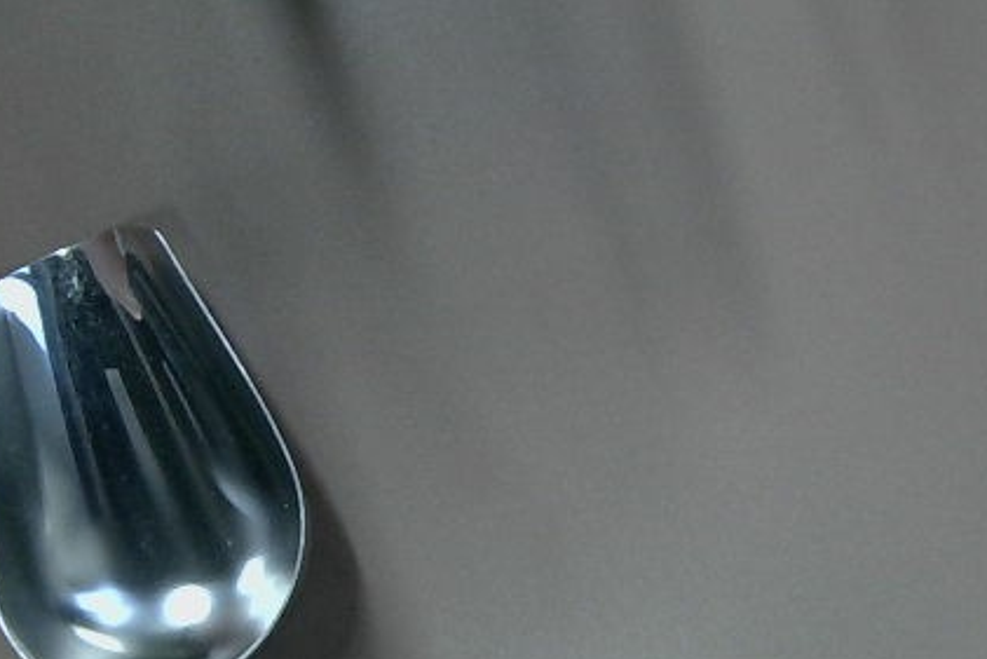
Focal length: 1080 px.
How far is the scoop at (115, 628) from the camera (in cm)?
31.9
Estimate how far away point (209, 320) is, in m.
0.325
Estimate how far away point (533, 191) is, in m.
0.349
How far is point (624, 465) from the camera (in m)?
0.353
